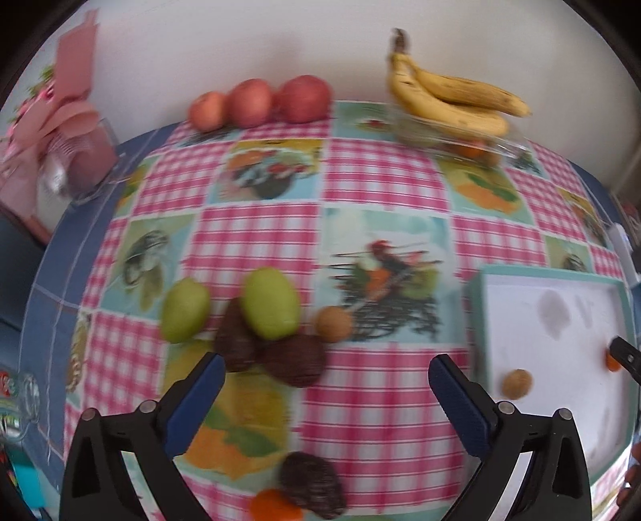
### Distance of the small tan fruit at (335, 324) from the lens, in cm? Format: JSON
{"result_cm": 15.3}

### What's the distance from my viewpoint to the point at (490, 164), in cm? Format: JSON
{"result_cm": 23.2}

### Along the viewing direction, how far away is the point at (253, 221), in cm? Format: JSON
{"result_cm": 20.9}

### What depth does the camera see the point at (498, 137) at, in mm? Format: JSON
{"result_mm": 198}

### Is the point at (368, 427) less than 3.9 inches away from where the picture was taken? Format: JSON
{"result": false}

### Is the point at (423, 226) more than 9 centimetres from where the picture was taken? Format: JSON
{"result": true}

